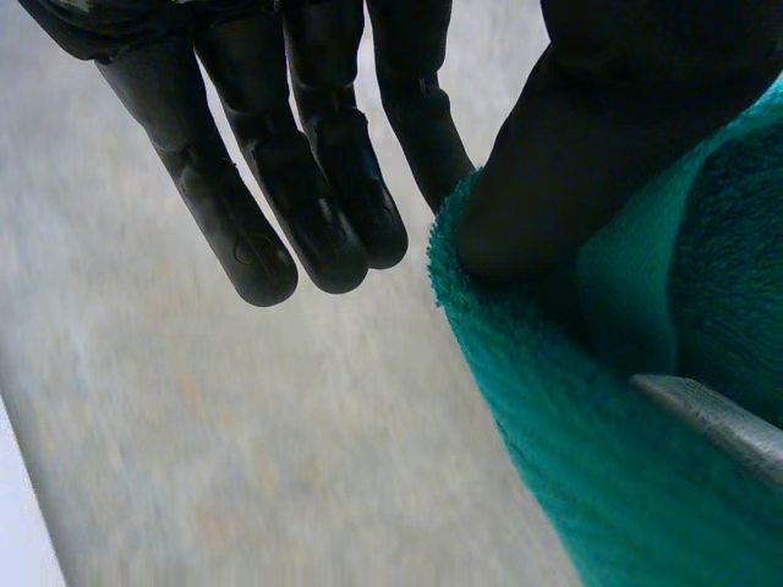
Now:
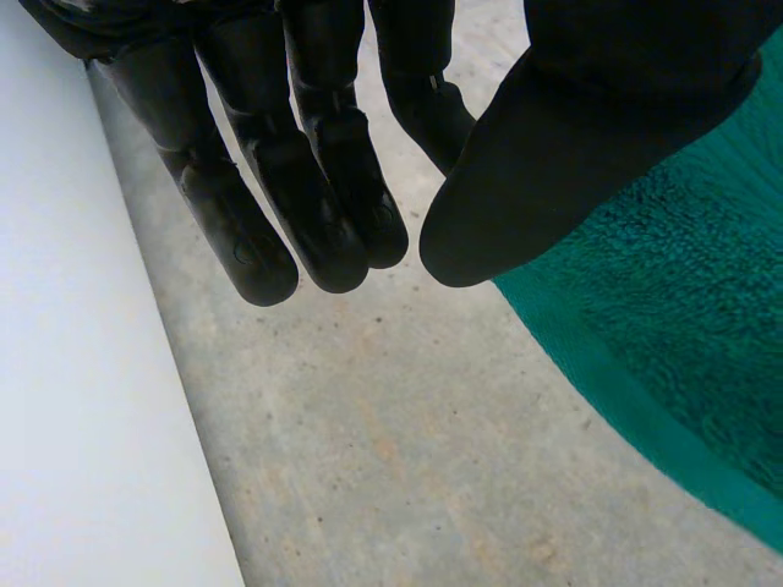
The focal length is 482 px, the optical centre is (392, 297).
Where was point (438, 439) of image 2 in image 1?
[237, 386]
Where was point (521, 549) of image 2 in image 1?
[292, 471]
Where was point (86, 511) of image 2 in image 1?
out of view
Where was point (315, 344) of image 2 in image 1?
[131, 294]
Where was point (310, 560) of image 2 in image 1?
[108, 484]
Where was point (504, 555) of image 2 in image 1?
[278, 476]
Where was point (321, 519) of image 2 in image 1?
[122, 449]
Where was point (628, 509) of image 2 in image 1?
[373, 442]
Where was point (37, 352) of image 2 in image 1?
out of view
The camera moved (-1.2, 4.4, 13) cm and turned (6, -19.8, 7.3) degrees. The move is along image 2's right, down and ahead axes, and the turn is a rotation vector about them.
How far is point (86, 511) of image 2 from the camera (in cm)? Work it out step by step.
Same point in image 1: out of view, so can't triangulate
Estimated depth ≈ 40.9 cm
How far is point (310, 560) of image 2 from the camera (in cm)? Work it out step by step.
Same point in image 1: (108, 484)
Lens distortion: small
Corrected for the turn = (108, 484) rotated by (-6, 19.8, -7.3) degrees = (319, 541)
Parallax in y = 541 - 560 = -19 px
Pixels from centre = 541 - 297 = 244 px
Depth = (focal length * move down - pixels from centre * move ahead) / parallax = (482 * 4.4 - 244 * 13) / (-19) = (2120.8 - 3172) / (-19) = -1051.2 / (-19) = 55.3 cm
